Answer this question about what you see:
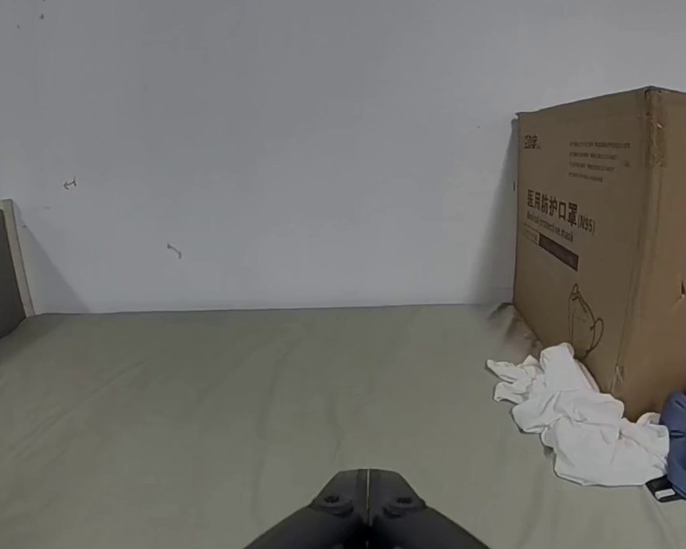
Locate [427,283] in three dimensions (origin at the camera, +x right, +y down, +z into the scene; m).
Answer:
(0.223, 0.024, 1.168)

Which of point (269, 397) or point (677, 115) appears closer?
point (677, 115)

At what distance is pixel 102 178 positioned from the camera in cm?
115.3

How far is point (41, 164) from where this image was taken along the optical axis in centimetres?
115.3

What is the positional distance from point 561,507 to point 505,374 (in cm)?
32.1

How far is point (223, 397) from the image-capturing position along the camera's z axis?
0.733 meters

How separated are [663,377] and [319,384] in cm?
56.4

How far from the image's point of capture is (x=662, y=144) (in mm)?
449

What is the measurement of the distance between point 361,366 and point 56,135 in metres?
1.113

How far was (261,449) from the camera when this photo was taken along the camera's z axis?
0.590 metres

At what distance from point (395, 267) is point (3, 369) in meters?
1.023

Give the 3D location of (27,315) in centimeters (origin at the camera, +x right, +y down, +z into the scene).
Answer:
(-104.8, 12.3, 124.0)

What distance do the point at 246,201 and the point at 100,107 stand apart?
52.2cm

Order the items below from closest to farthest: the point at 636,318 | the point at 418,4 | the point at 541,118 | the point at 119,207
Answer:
1. the point at 636,318
2. the point at 541,118
3. the point at 418,4
4. the point at 119,207

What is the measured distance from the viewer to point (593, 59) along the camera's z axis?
96.1 cm

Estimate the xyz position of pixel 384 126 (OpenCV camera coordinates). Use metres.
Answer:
(0.099, -0.368, 1.066)

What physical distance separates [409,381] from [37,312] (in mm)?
1271

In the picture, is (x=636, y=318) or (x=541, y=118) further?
(x=541, y=118)

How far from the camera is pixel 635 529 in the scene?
0.372m

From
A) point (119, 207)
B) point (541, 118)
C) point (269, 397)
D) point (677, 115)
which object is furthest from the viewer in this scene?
point (119, 207)

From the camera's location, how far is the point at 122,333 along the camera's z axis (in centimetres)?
105.5

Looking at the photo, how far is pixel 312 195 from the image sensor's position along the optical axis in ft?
3.697

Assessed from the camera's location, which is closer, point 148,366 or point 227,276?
point 148,366
